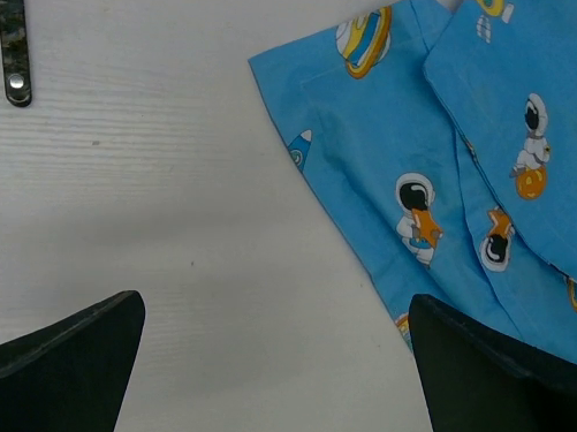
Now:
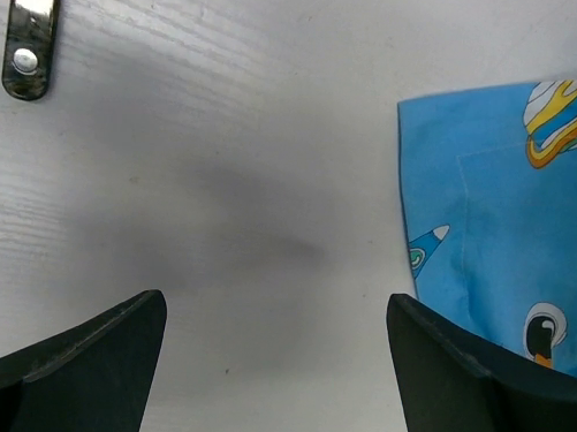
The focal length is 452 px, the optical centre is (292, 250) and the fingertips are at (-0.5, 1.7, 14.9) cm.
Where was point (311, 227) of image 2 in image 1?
[217, 150]
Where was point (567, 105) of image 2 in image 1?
[363, 34]
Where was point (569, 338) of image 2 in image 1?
[437, 193]
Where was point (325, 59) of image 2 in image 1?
[191, 45]
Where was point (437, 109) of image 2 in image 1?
[275, 57]
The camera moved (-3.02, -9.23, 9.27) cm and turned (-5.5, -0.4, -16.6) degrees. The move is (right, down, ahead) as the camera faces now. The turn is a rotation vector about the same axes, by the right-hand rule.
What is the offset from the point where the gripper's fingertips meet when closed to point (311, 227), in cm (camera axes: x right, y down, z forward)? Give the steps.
Same point in image 1: (217, 150)
Lens distortion: small
Corrected for the turn = (217, 150) rotated by (5.5, 0.4, 16.6) degrees = (257, 87)
Disparity in y = 87 - 227 = -140 px
Pixels from centre = 87 - 250 = -163 px
Depth = (focal length · move down - pixels from centre · move ahead) / disparity = (452 · (-9.23) - (-163) · 9.27) / (-140) = (-4171.96 - (-1511.01)) / (-140) = -2660.95 / (-140) = 19.0 cm
Right of the camera = (x - centre x) · depth / focal length = (311 - 292) · 19.0 / 452 = 0.8 cm
Down from the camera = (y - centre y) · depth / focal length = (227 - 250) · 19.0 / 452 = -1.0 cm
Offset = (right, down, depth) - fingertips = (0.8, -1.0, 19.0) - (-0.5, 1.7, 14.9) = (1.3, -2.7, 4.1) cm
Is that point where the fingertips would close? no
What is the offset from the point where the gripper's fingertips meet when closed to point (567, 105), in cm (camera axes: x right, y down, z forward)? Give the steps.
Same point in image 1: (363, 34)
Lens distortion: small
Corrected for the turn = (363, 34) rotated by (5.5, 0.4, 16.6) degrees = (438, 10)
Disparity in x = 438 - 567 = -129 px
Pixels from centre = 438 - 292 = 146 px
Depth = (focal length · move right - pixels from centre · move ahead) / disparity = (452 · (-3.02) - 146 · 9.27) / (-129) = (-1365.04 - 1353.42) / (-129) = -2718.46 / (-129) = 21.1 cm
Right of the camera ≈ 13.0 cm
Down from the camera ≈ -6.9 cm
Offset = (right, down, depth) - fingertips = (13.0, -6.9, 21.1) - (-0.5, 1.7, 14.9) = (13.5, -8.6, 6.2) cm
Is that point where the fingertips would close? no
